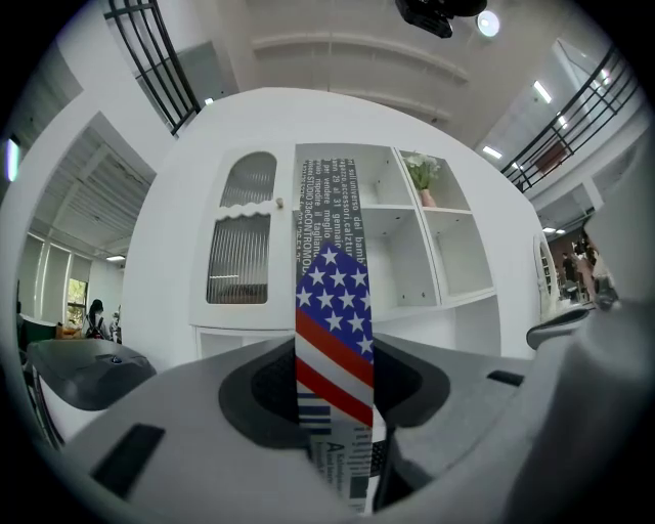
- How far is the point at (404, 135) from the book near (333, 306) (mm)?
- 1323 mm
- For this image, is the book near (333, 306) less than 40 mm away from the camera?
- no
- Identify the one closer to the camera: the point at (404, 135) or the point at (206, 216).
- the point at (206, 216)
